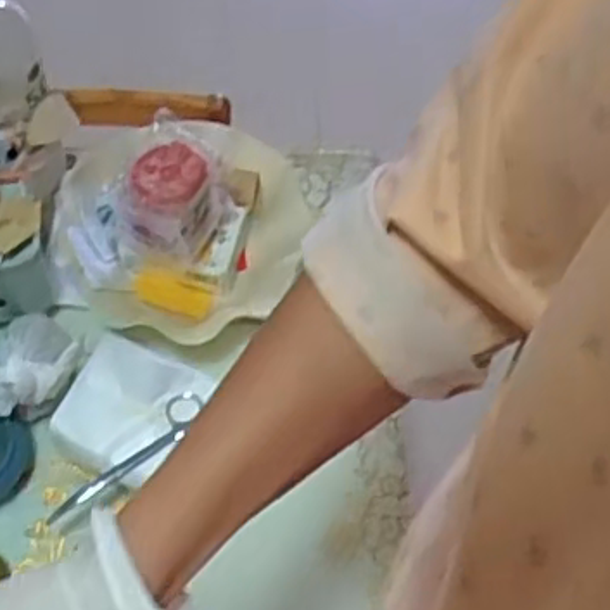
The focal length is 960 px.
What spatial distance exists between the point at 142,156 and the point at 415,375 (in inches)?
19.96

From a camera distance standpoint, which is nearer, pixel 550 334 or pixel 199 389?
pixel 550 334

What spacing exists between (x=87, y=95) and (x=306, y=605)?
1.694ft

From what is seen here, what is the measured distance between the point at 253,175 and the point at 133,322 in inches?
7.21

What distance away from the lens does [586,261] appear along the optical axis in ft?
0.889

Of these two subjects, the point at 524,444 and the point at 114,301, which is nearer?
the point at 524,444

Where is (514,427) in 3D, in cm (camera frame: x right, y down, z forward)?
(5.9, 3.5, 28.6)

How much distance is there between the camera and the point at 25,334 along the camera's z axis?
80.6 cm

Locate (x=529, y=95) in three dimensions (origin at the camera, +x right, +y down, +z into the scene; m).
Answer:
(0.075, -0.071, 0.338)

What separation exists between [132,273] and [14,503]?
0.237 metres

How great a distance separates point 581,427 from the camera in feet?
0.869

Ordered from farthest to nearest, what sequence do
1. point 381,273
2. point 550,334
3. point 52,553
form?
point 52,553 → point 381,273 → point 550,334

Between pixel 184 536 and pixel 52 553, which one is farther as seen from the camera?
pixel 52 553

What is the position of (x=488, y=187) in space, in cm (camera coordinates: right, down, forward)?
(6.2, -4.1, 34.6)

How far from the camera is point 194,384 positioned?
2.531 feet

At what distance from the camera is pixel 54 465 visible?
80.0 centimetres

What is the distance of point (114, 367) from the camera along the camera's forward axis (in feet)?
2.518

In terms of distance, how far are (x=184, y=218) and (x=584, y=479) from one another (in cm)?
56.8

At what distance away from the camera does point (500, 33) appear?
341mm

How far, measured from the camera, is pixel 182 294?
86.5cm

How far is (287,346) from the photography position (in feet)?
1.197

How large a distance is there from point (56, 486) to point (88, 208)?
255 millimetres

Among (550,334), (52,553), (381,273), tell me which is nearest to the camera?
(550,334)
